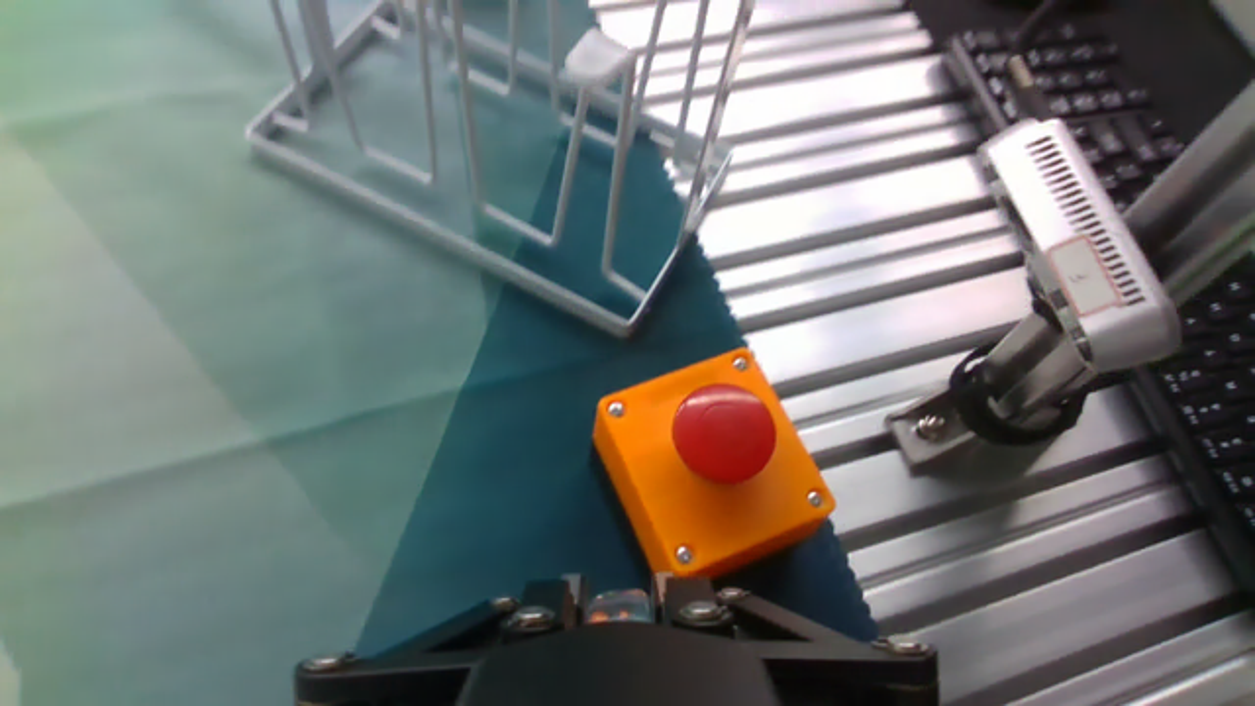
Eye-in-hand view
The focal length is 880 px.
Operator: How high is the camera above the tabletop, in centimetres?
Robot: 38.7 centimetres
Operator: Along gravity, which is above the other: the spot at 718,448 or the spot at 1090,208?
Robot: the spot at 1090,208
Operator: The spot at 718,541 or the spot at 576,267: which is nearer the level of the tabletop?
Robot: the spot at 576,267
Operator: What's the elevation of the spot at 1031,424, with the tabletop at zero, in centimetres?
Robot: 3.7 centimetres
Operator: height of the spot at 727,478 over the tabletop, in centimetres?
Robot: 8.5 centimetres
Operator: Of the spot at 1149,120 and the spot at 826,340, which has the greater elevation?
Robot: the spot at 1149,120
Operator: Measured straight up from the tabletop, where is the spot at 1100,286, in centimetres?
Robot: 18.4 centimetres
